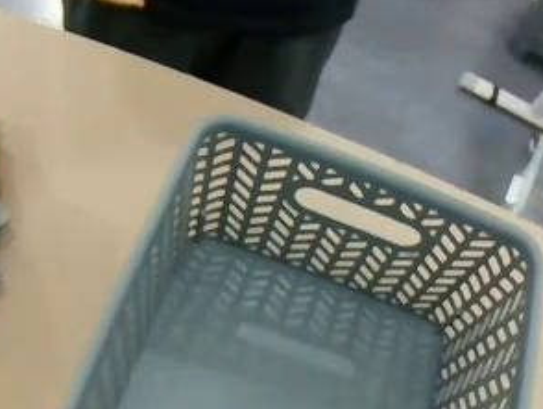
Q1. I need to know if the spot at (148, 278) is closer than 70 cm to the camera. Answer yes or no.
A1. Yes.

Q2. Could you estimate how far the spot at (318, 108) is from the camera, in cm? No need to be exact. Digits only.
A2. 175

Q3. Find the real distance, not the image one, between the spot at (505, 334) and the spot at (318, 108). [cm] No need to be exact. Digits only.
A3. 141

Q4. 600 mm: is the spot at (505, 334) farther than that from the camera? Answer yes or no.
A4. No.

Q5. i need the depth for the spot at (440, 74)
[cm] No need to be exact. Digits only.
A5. 193

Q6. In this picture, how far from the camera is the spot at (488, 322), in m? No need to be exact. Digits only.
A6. 0.41

